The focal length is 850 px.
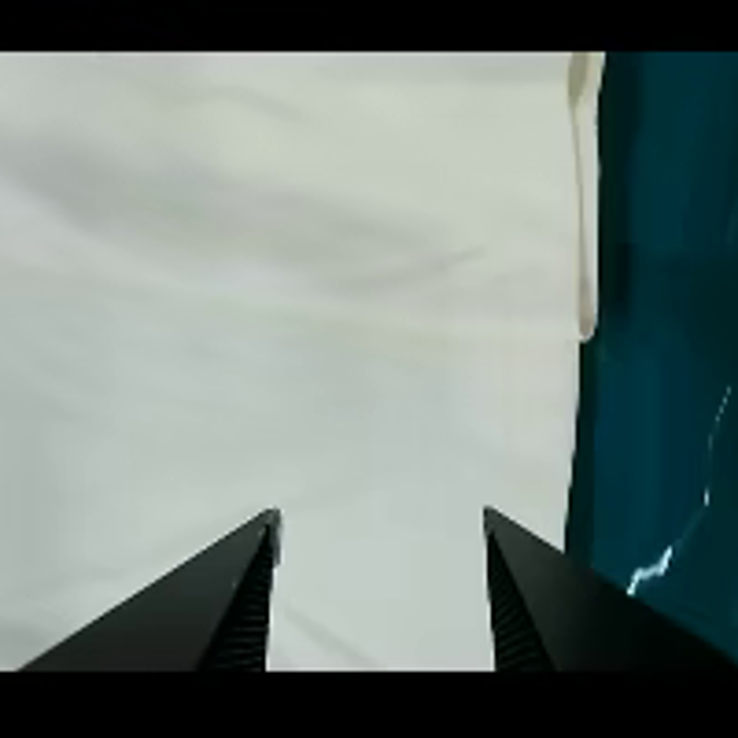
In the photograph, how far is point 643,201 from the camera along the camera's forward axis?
25.1 centimetres

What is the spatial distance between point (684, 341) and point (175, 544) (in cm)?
22.1

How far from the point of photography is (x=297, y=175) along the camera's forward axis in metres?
0.289

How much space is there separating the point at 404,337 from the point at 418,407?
0.026 m

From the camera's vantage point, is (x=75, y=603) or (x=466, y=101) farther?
(x=75, y=603)

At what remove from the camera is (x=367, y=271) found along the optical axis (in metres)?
0.291

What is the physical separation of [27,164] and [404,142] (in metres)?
0.150

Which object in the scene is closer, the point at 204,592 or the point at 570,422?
the point at 204,592

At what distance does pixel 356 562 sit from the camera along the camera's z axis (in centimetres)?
33.1

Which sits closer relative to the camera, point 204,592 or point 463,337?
point 204,592

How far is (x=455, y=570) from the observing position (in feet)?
1.040

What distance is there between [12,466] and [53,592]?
65mm

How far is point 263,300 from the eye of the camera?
0.308 metres

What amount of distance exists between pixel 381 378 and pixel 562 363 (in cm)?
6.3

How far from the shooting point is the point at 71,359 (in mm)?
346

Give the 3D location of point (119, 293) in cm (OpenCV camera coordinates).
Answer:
(-9.7, -3.0, 32.8)

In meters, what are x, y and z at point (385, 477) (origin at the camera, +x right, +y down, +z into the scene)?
(0.006, 0.041, 0.315)

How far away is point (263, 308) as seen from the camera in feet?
1.014

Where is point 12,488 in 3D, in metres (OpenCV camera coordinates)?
(-0.164, 0.055, 0.380)

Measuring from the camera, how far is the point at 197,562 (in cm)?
13.6

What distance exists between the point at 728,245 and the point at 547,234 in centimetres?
5.1

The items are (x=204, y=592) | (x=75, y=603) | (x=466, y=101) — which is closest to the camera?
(x=204, y=592)

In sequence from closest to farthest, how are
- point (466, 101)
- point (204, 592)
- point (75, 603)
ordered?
1. point (204, 592)
2. point (466, 101)
3. point (75, 603)
